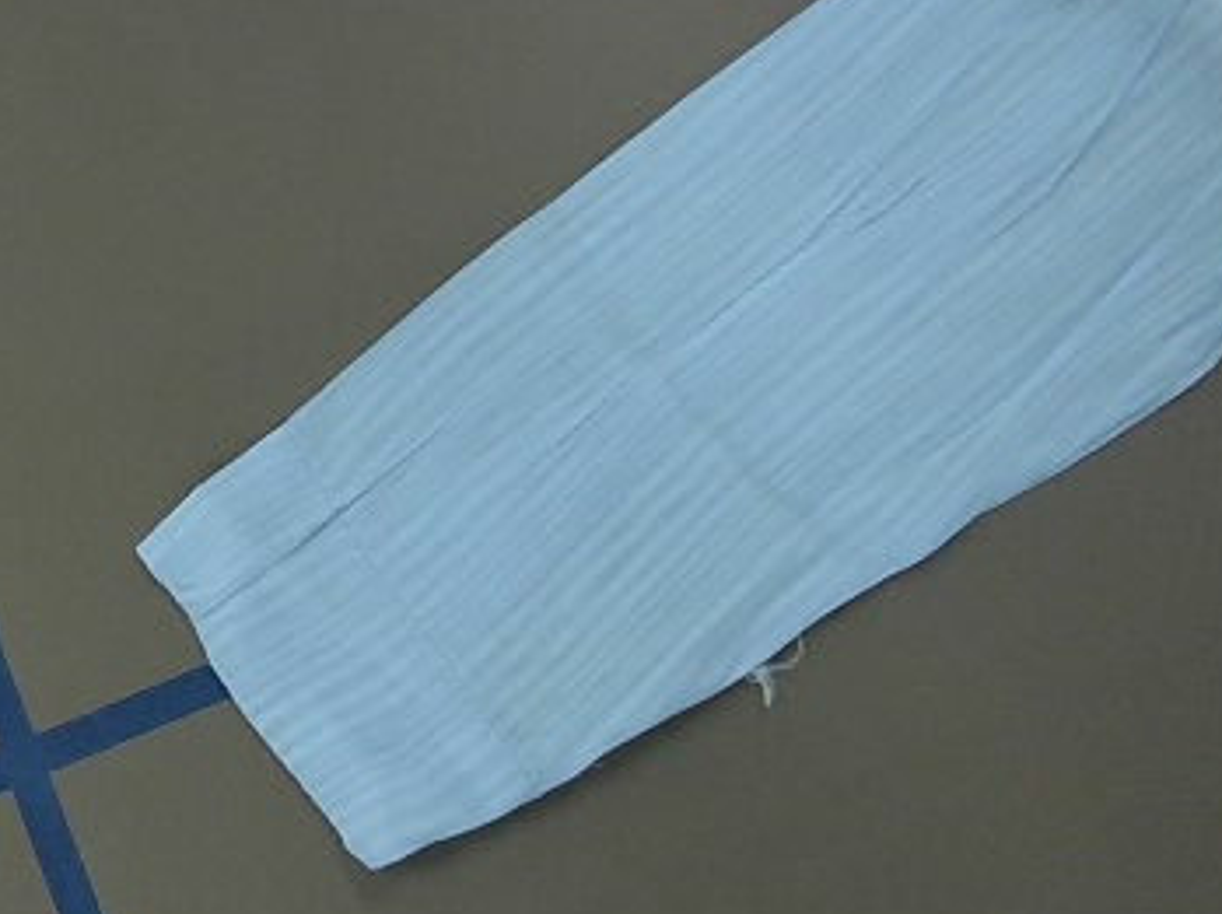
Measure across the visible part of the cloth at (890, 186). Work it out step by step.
True span ≈ 13.1 cm
Endpoints: (763, 47), (1114, 433)
Span in the image = √((1114 − 763)² + (433 − 47)²) = 522 px
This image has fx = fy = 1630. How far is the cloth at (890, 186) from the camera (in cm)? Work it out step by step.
Distance from the camera = focal length × true span / span in the image = 1630 × 13.1 / 522 = 40.9 cm
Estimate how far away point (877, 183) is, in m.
0.414
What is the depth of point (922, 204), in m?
0.413
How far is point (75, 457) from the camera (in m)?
0.412
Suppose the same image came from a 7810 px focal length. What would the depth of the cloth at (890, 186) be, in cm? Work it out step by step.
Distance from the camera = focal length × true span / span in the image = 7810 × 13.1 / 522 = 196.0 cm
